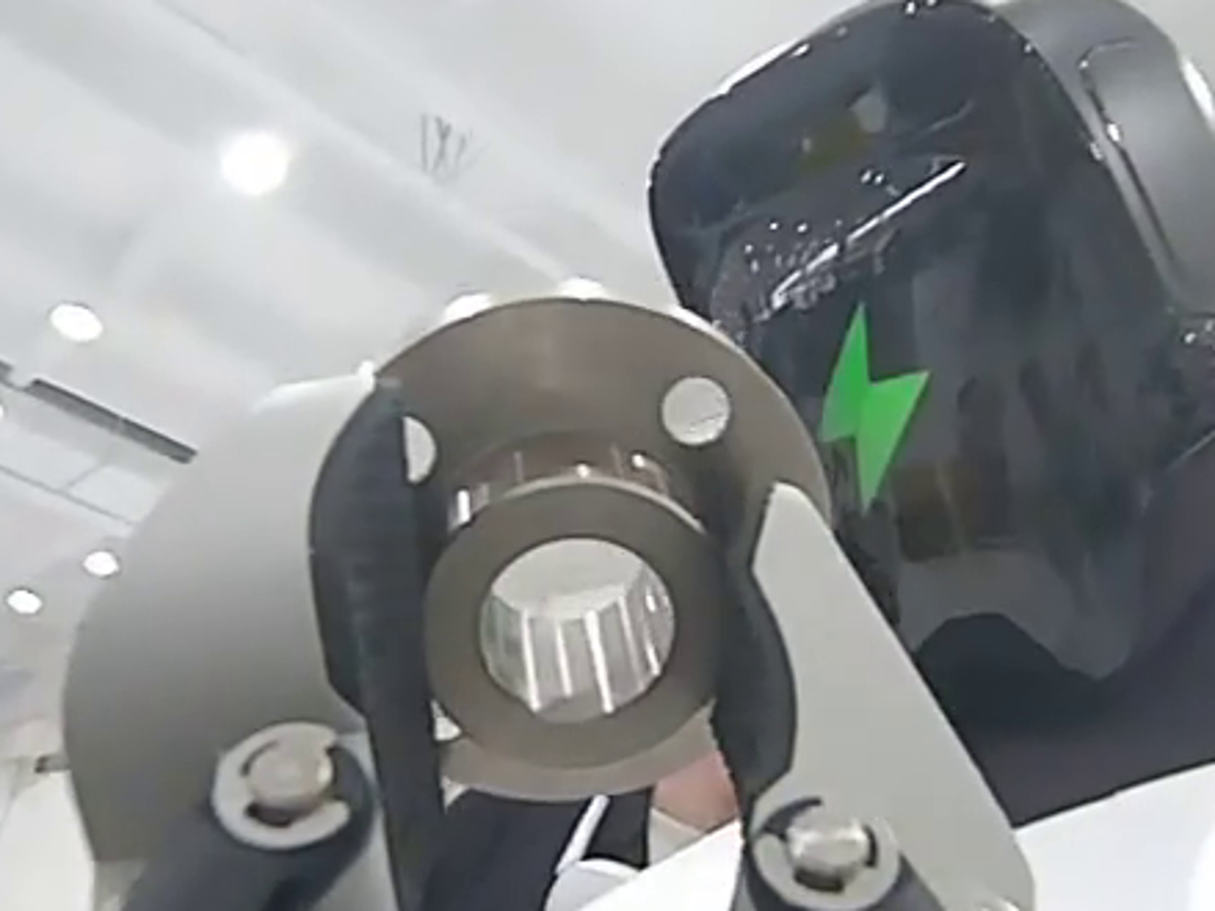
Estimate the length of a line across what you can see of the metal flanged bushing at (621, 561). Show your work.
Physical size: about 5.0 cm
Endpoints: (581, 297), (654, 777)
Size in the image = sqrt((654 - 581)^2 + (777 - 297)^2) = 486 px
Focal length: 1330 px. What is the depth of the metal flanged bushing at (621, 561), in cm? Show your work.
Depth = focal length * physical size / size in the image = 1330 * 5.0 / 486 = 13.7 cm
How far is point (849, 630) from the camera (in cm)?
11.0
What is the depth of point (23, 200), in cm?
639.4
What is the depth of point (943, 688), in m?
0.407
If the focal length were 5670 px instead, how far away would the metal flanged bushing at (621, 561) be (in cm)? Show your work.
Depth = focal length * physical size / size in the image = 5670 * 5.0 / 486 = 58.3 cm
